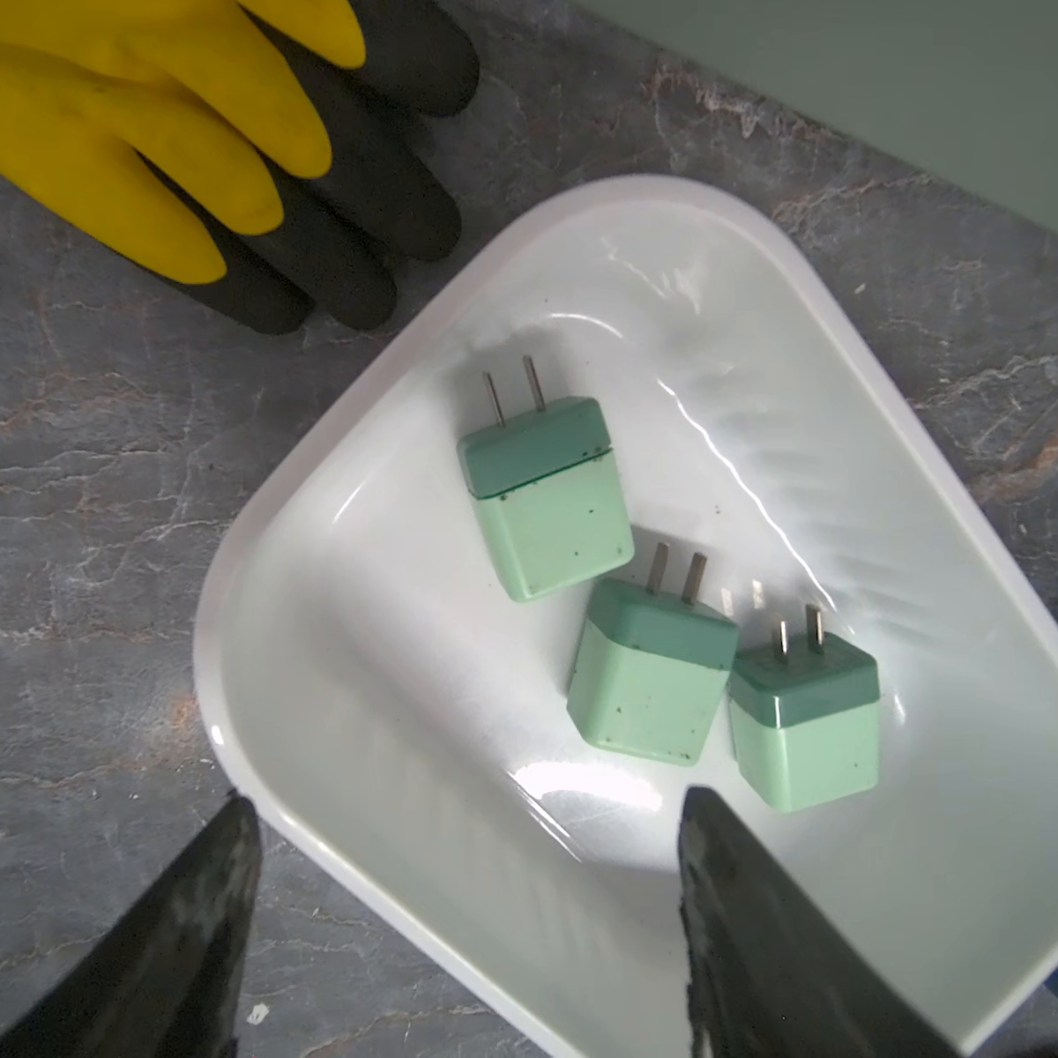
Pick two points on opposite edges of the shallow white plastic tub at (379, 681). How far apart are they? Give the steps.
Actual size ≈ 15.9 cm
Opposite edges: (426, 951), (933, 445)
Apparent size = sqrt((933 - 426)^2 + (951 - 445)^2) = 716 px
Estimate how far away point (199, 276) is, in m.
0.152
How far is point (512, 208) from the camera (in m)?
0.179
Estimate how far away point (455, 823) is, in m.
0.191
